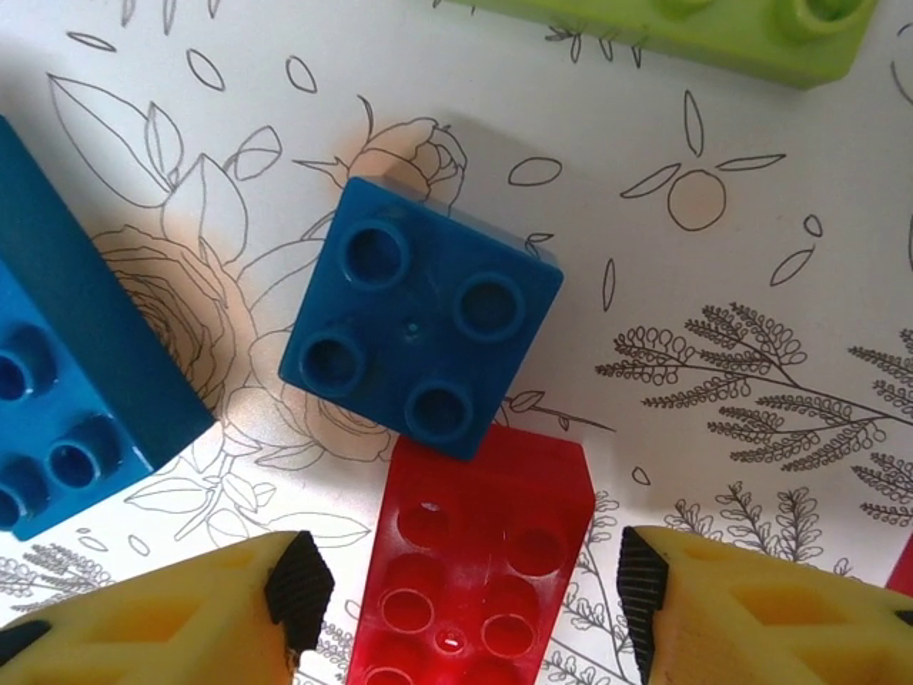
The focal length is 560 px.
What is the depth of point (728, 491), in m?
0.100
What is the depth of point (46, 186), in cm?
9.4
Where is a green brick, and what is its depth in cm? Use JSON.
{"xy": [685, 26], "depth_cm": 7.4}
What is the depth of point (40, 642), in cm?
6.1
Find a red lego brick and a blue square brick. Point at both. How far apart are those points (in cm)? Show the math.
Red lego brick: pixel (478, 571), depth ≈ 9.0 cm
Blue square brick: pixel (421, 336), depth ≈ 7.7 cm
Offset across the image ≈ 3.9 cm
Depth offset = 9.0 - 7.7 = 1.3 cm
Total distance = √(offset across the image² + depth offset²) = √(3.9² + 1.3²) = 4.1 cm
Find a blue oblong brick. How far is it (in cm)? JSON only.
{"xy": [64, 407], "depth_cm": 8.5}
